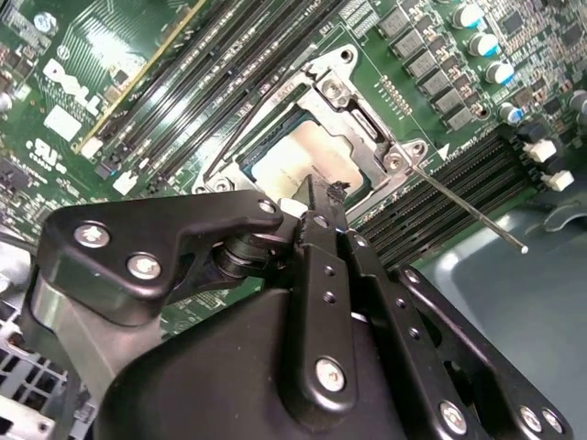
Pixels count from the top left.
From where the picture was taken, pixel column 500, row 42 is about 5.9 inches away.
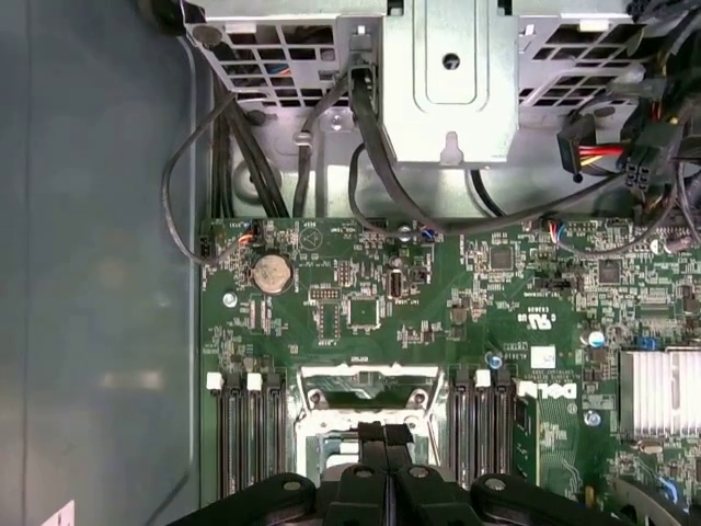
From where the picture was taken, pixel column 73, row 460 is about 5.3 inches away.
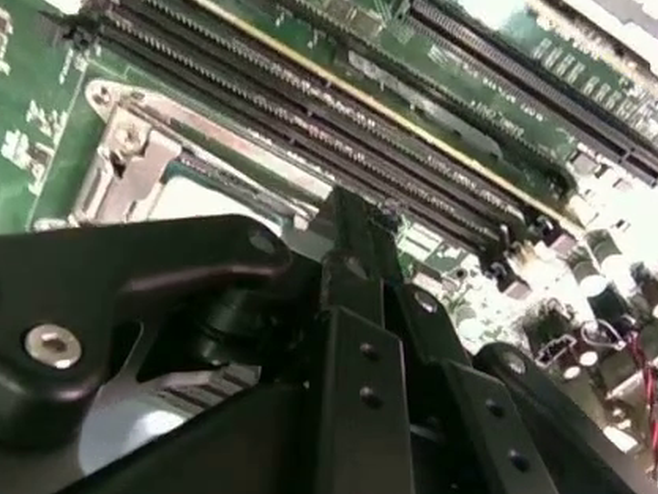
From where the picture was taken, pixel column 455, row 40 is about 6.2 inches away.
